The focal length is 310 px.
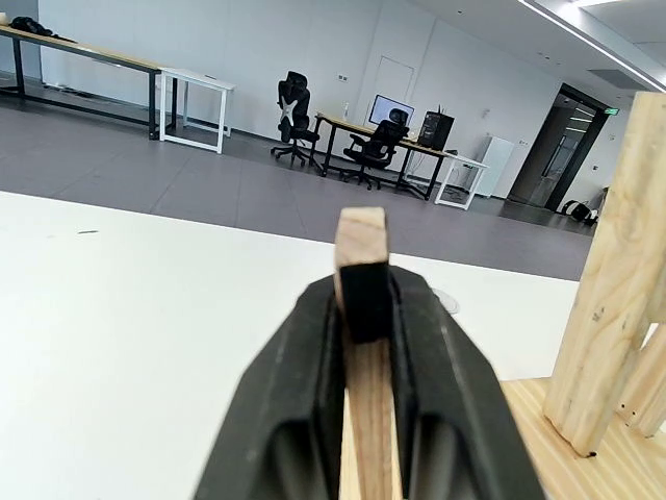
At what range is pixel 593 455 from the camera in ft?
0.773

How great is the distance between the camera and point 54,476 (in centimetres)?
16.2

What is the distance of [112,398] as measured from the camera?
0.207 m

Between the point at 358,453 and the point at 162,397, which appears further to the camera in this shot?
the point at 162,397

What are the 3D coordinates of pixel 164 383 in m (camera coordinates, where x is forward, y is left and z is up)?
(0.226, 0.133, -0.084)

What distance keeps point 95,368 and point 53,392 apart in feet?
0.085

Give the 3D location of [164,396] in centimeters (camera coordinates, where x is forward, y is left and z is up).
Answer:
(21.8, 12.9, -9.0)

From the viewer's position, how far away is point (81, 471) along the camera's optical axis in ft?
0.551

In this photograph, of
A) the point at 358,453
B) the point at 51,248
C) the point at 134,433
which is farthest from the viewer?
the point at 51,248

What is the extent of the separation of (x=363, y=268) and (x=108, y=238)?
0.406 meters

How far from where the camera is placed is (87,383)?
211 mm

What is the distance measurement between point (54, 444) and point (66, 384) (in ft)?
0.143

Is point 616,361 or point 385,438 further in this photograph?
point 616,361

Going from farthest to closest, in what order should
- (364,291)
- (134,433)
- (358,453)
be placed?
(134,433) → (358,453) → (364,291)

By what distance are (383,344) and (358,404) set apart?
2.3 cm

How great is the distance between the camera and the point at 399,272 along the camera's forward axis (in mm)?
83

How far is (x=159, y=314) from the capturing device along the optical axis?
0.930 ft

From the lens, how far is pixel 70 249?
325 millimetres

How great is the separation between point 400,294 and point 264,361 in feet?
0.111

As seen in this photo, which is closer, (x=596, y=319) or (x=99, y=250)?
(x=596, y=319)

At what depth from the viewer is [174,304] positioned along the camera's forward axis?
11.79 inches

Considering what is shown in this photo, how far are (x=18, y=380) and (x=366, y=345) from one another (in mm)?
253

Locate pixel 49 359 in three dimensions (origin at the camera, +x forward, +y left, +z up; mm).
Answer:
(218, 210, -65)
